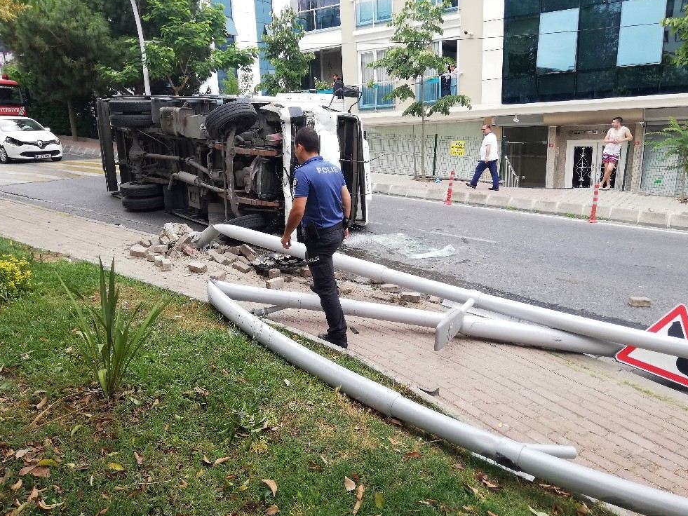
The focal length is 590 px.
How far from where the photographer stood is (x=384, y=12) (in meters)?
23.6

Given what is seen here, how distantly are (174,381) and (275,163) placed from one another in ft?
16.6

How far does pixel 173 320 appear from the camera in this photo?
5.16 metres

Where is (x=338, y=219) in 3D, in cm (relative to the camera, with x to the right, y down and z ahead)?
(-5, -33, 498)

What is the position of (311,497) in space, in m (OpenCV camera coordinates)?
(-0.17, 1.24, 3.08)

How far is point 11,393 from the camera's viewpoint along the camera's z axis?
3809 millimetres

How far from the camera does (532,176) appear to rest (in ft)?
69.4

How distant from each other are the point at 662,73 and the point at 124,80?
737 inches

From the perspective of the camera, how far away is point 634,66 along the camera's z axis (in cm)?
1836

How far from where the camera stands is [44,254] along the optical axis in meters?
7.12

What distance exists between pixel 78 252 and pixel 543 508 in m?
6.39

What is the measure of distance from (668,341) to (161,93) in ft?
90.0

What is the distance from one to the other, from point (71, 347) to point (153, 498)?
5.98ft

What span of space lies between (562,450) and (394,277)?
2805 millimetres

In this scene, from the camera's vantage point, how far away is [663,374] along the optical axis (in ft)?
16.1

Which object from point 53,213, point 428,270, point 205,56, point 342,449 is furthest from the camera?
point 205,56

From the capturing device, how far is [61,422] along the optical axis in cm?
352

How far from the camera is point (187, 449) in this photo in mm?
3384

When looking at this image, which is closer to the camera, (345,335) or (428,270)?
(345,335)

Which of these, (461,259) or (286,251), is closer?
(286,251)

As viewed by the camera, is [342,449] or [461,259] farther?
[461,259]

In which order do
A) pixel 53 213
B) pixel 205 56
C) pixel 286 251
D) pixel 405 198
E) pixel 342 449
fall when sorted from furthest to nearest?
pixel 205 56 → pixel 405 198 → pixel 53 213 → pixel 286 251 → pixel 342 449

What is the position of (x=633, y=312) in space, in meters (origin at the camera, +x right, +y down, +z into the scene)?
(3.30, 0.62, 6.74)
